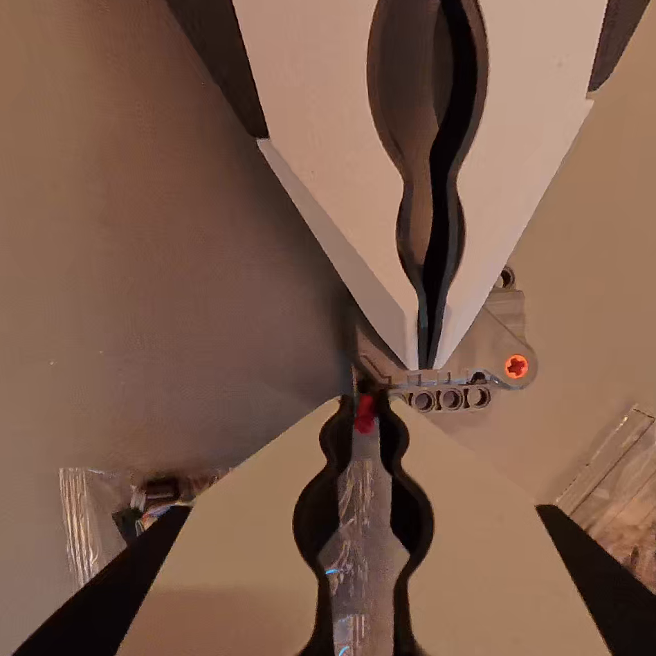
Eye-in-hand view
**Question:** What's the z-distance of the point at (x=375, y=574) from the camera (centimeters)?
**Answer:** 16.4 centimeters.

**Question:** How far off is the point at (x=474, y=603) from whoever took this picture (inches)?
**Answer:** 2.7 inches.

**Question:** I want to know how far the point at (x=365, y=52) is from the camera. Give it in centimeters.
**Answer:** 10.0 centimeters.

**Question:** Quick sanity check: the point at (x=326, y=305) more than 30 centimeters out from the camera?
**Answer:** No.

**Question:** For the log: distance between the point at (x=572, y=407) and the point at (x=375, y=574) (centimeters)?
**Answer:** 8.3 centimeters.

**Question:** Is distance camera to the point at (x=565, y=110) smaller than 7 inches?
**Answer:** Yes.

